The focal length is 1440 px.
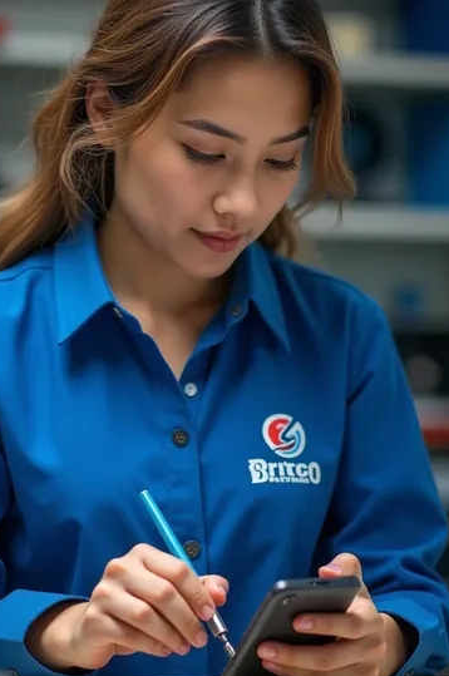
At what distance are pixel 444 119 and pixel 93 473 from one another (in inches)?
99.0

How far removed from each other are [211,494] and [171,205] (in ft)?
1.00

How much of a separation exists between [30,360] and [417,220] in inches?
86.4

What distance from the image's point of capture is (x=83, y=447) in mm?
1474

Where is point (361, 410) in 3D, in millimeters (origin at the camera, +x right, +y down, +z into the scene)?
(155, 82, 1626)

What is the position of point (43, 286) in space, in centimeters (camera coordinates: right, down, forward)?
(-20, -6, 158)

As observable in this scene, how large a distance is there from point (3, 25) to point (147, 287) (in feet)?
5.78

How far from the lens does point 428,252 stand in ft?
13.0

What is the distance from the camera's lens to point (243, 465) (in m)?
1.53

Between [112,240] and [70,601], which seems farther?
[112,240]

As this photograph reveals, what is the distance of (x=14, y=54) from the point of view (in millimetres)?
3258

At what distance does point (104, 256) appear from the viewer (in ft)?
5.39

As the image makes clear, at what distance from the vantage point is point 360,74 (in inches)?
139

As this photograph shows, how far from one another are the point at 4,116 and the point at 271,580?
2285mm

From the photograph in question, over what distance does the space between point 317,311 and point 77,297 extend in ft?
0.99

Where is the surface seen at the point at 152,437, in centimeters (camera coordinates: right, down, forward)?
(-8, 10, 150)

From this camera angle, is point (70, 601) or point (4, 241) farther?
point (4, 241)

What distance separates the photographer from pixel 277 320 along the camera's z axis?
1641 mm

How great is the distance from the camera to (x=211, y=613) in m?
1.22

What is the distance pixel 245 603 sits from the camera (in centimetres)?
154
